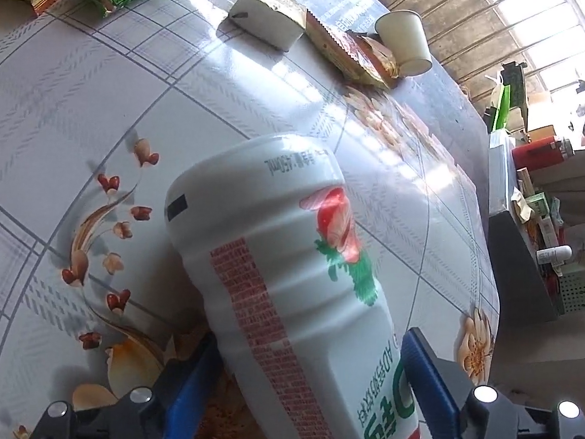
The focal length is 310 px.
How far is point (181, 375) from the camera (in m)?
0.085
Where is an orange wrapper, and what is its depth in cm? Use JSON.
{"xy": [354, 50], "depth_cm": 26.0}
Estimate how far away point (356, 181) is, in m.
0.206
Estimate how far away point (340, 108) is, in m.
0.222
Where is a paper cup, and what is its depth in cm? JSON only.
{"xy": [404, 39], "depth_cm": 32.9}
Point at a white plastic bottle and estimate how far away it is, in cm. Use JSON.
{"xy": [292, 299], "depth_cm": 8.3}
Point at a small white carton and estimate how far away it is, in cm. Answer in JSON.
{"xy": [267, 19], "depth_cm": 17.2}
